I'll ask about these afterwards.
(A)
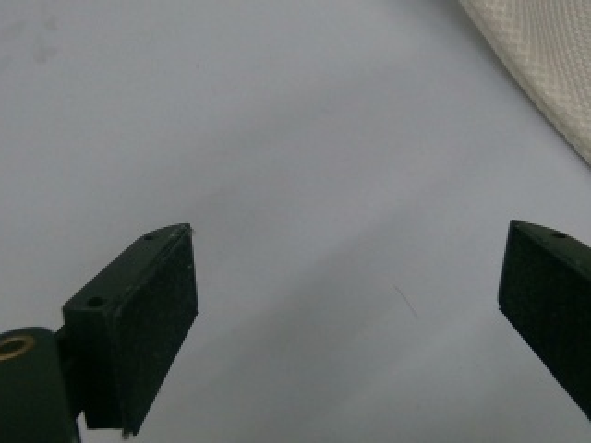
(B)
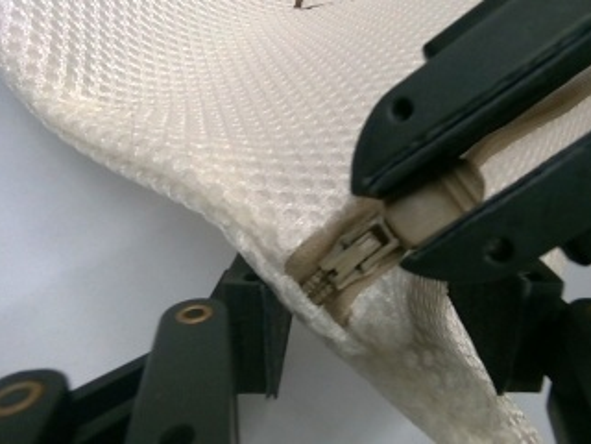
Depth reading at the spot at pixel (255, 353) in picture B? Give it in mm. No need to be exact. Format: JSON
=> {"estimate_mm": 65}
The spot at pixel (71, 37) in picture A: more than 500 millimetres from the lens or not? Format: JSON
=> {"estimate": false}
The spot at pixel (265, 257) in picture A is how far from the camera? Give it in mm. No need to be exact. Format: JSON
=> {"estimate_mm": 151}
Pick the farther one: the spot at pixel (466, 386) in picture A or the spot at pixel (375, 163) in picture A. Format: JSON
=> {"estimate": "spot at pixel (375, 163) in picture A"}
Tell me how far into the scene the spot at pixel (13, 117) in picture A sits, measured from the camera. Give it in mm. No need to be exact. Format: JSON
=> {"estimate_mm": 194}
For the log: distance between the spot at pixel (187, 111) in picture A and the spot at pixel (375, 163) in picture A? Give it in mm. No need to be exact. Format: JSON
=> {"estimate_mm": 89}
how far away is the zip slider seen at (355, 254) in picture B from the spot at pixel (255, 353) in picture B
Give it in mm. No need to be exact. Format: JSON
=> {"estimate_mm": 23}
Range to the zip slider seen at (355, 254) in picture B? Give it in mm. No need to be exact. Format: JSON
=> {"estimate_mm": 60}
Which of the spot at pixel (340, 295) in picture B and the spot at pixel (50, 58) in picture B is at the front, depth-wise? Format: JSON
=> {"estimate": "spot at pixel (340, 295) in picture B"}
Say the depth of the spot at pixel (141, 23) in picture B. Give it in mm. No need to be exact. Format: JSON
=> {"estimate_mm": 119}
